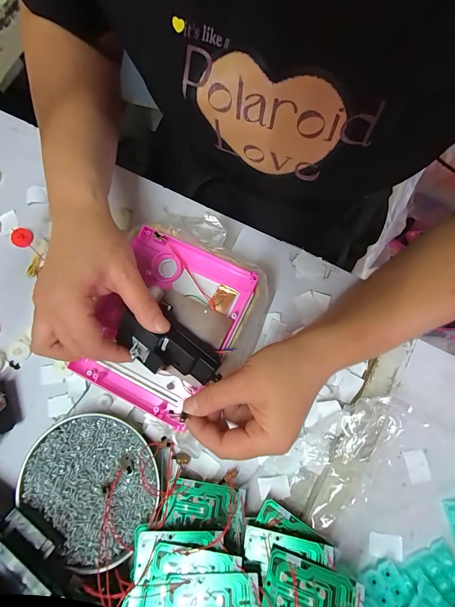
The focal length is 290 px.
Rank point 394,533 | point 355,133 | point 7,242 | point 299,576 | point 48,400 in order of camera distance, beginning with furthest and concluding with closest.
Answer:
point 7,242
point 48,400
point 394,533
point 299,576
point 355,133

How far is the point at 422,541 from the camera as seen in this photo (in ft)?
0.869

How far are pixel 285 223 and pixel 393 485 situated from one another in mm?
304

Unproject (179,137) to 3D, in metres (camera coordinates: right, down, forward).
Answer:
(-0.061, -0.214, 0.367)

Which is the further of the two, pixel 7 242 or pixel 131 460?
pixel 7 242

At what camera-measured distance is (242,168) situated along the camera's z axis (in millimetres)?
350

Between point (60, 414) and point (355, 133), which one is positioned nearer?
point (355, 133)

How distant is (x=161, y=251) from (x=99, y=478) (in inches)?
9.37

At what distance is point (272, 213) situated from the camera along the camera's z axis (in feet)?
1.197

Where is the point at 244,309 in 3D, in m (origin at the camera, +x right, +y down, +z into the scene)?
(0.016, 0.006, 0.277)

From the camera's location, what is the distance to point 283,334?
1.014ft

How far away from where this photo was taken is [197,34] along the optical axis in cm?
17.9

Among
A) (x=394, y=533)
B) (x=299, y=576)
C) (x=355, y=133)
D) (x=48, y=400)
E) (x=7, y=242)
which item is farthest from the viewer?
(x=7, y=242)

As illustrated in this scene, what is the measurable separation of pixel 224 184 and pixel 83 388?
289 millimetres

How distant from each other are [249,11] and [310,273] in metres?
0.224

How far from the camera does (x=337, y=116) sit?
179 mm

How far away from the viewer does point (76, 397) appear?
1.019 ft

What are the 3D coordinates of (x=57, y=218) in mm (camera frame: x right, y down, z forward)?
(-135, -68, 227)

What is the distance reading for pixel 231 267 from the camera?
11.48 inches

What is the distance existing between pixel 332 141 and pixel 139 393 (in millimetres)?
269

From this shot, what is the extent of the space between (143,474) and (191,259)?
0.722 feet

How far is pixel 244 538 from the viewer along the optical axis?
0.254 m
